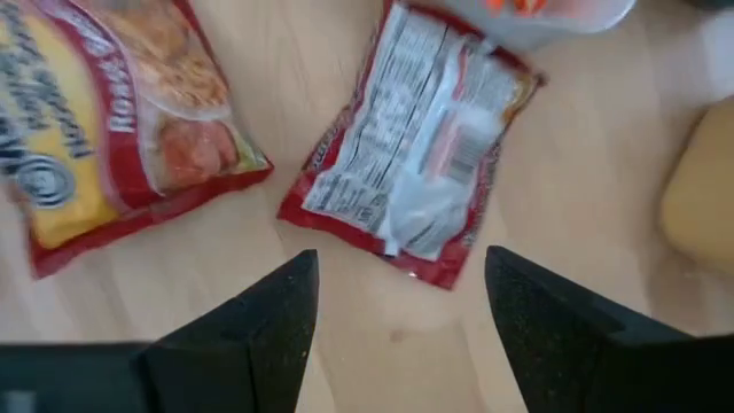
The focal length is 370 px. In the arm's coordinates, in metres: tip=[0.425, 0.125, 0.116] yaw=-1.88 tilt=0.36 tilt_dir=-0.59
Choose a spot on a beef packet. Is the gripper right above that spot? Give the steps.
Beef packet: at (109, 127)
Going straight down, the gripper lands at: (363, 234)
Offset right in the picture ≈ -0.123 m
Offset up in the picture ≈ 0.054 m
Picture right, in the arm's axes = (cos(yaw), sin(yaw)) = (cos(-1.88), sin(-1.88)) = (-0.304, -0.953)
Picture up, in the arm's axes = (-sin(yaw), cos(yaw)) = (0.953, -0.304)
Move = offset right * picture right + offset up * picture up = -0.123 * (-0.304, -0.953) + 0.054 * (0.953, -0.304) = (0.089, 0.101) m
Target = tip + move = (0.425, 0.125) + (0.089, 0.101) = (0.514, 0.226) m
Distance to move = sqrt(0.089^2 + 0.101^2) = 0.135 m
Lined up (within 0.02 m)? 0.135 >= 0.02, so no
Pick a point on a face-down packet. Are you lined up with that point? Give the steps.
Face-down packet: at (423, 141)
Going straight down, the gripper lands at: (363, 234)
Offset right in the picture ≈ 0.033 m
Offset up in the picture ≈ 0.057 m
Picture right, in the arm's axes = (cos(yaw), sin(yaw)) = (cos(-1.88), sin(-1.88)) = (-0.304, -0.953)
Picture up, in the arm's axes = (-sin(yaw), cos(yaw)) = (0.953, -0.304)
Move = offset right * picture right + offset up * picture up = 0.033 * (-0.304, -0.953) + 0.057 * (0.953, -0.304) = (0.044, -0.049) m
Target = tip + move = (0.425, 0.125) + (0.044, -0.049) = (0.469, 0.076) m
Distance to move = sqrt(0.044^2 + (-0.049)^2) = 0.066 m
Lined up (within 0.02 m)? 0.066 >= 0.02, so no
